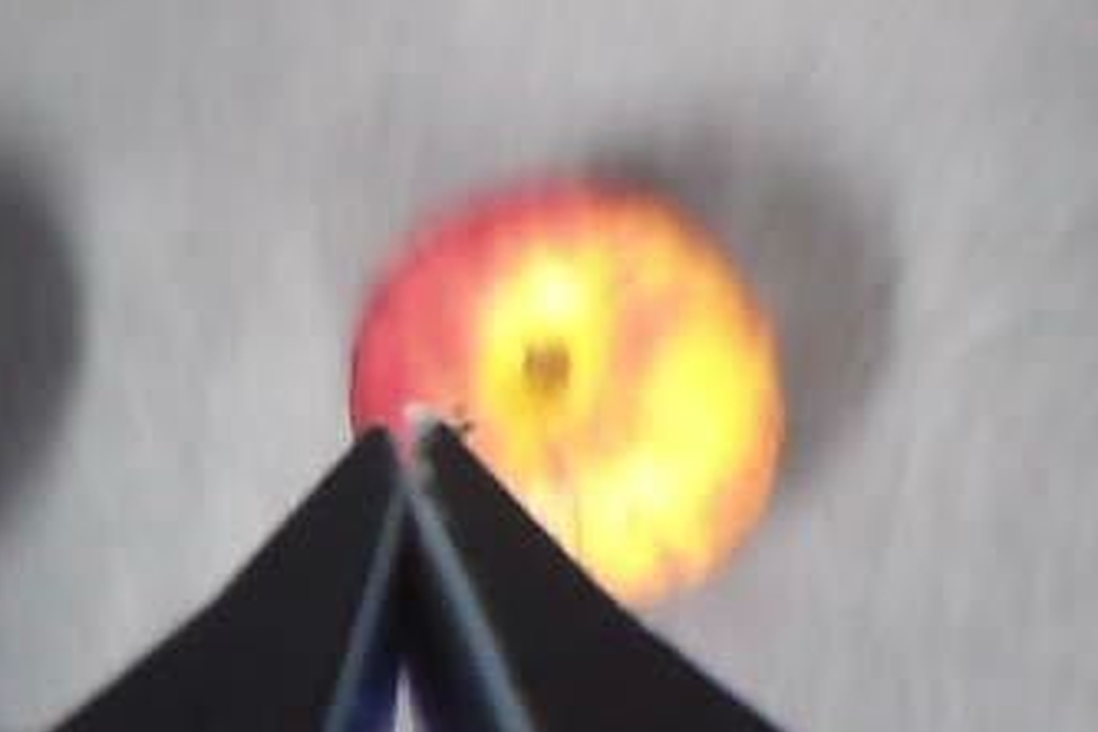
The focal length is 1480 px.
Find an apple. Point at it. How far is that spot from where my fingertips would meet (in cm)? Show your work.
Where the fingertips would meet: at (413, 460), depth ≈ 13.4 cm
Apple: at (568, 318), depth ≈ 24.7 cm
Ahead = object depth - fingertip depth = 24.7 - 13.4 = 11.3 cm
Right of the fingertips ≈ 2.6 cm
Down from the fingertips ≈ -0.2 cm
Total distance = √(ahead² + right² + down²) = √(11.3² + 2.6² + (-0.2)²) = 11.6 cm
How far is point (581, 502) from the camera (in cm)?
23.6
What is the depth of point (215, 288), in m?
0.34
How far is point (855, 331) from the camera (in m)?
0.29
